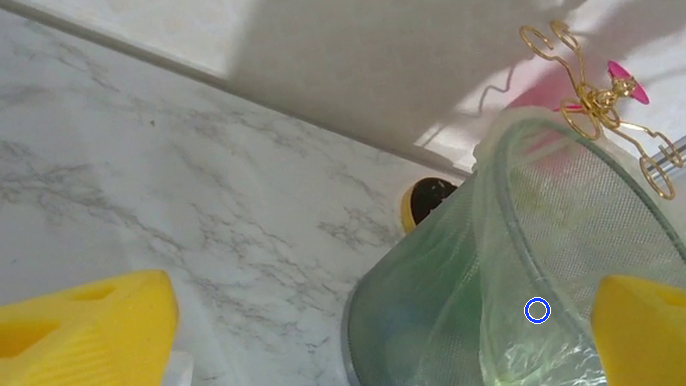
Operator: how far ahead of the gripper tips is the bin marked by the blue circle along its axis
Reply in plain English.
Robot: The forward offset of the bin marked by the blue circle from the gripper's fingertips along the gripper's axis is 14 centimetres.
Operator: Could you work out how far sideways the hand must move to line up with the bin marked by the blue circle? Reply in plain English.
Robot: The left-right offset of the bin marked by the blue circle with respect to the end effector is 10 centimetres to the right.
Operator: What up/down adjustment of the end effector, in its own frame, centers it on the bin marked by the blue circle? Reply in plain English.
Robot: Measured in the wrist cam image, the bin marked by the blue circle's vertical distance from the end effector's aim line is 16 centimetres down.
